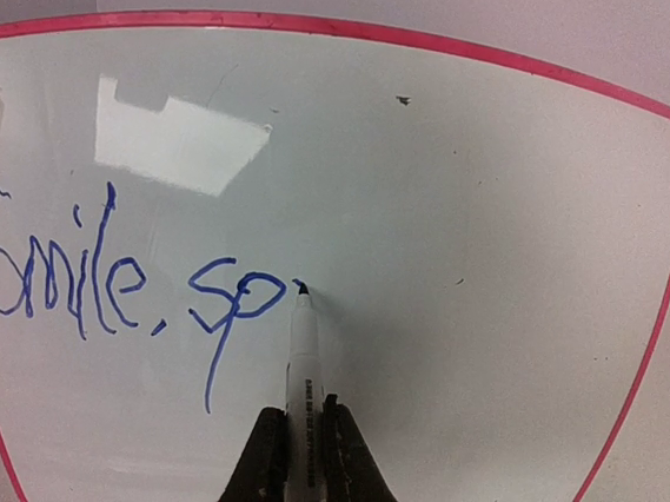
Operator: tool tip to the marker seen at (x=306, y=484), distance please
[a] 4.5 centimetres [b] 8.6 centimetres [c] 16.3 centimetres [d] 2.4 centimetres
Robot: [d] 2.4 centimetres
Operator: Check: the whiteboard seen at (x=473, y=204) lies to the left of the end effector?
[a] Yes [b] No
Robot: [b] No
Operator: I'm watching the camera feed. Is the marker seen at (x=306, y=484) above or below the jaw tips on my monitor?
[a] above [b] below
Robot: [b] below
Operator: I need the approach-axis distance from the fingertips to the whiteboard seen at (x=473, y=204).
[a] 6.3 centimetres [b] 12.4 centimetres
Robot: [a] 6.3 centimetres
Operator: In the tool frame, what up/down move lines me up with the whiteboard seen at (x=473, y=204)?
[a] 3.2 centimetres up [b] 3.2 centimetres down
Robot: [a] 3.2 centimetres up
